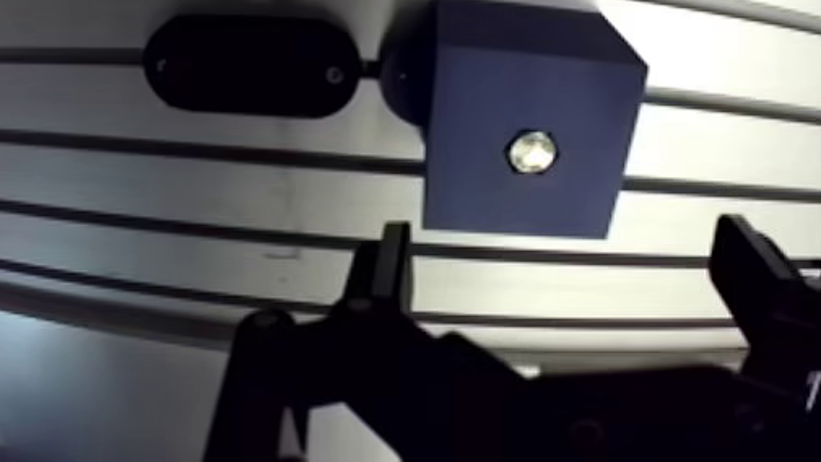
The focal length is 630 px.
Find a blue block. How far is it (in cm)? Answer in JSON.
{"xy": [540, 70], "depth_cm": 20.9}
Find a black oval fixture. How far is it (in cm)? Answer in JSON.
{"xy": [264, 65], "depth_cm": 26.8}
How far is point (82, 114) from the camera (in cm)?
28.7
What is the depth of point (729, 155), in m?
0.31
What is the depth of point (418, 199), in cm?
31.7
